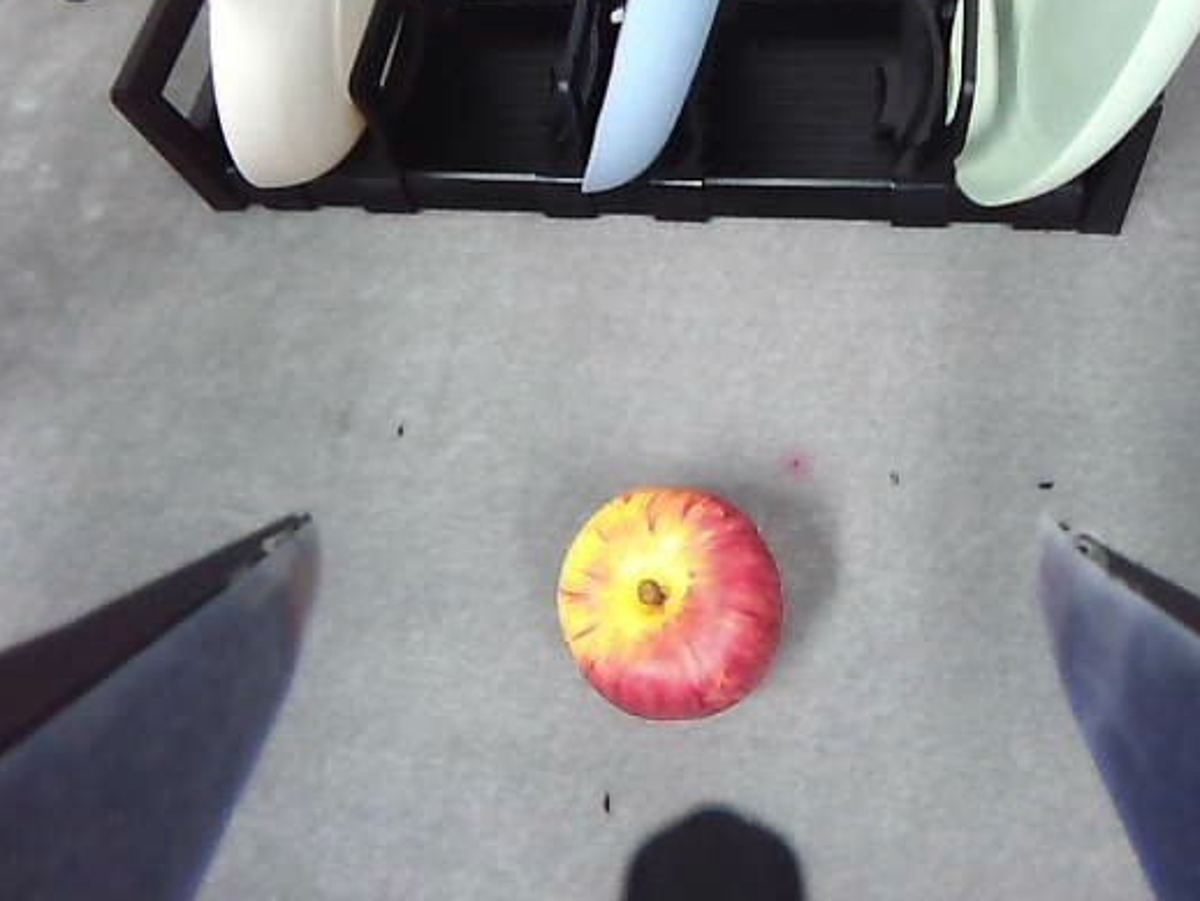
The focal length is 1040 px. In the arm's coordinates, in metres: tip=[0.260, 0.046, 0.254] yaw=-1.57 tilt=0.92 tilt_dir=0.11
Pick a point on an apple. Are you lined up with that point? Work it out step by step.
Apple: pixel (670, 582)
Going straight down, the gripper lands at: (793, 806)
Offset right in the picture ≈ -0.032 m
Offset up in the picture ≈ 0.054 m
Picture right, in the arm's axes = (cos(yaw), sin(yaw)) = (cos(-1.57), sin(-1.57)) = (0.001, -1.000)
Picture up, in the arm's axes = (-sin(yaw), cos(yaw)) = (1.000, 0.001)
Move = offset right × picture right + offset up × picture up = -0.032 × (0.001, -1.000) + 0.054 × (1.000, 0.001) = (0.054, 0.032) m
New position = tip + move = (0.260, 0.046) + (0.054, 0.032) = (0.314, 0.078) m
Distance to move = √(0.054² + 0.032²) = 0.063 m
Lined up (within 0.02 m)? 0.063 ≥ 0.02, so no
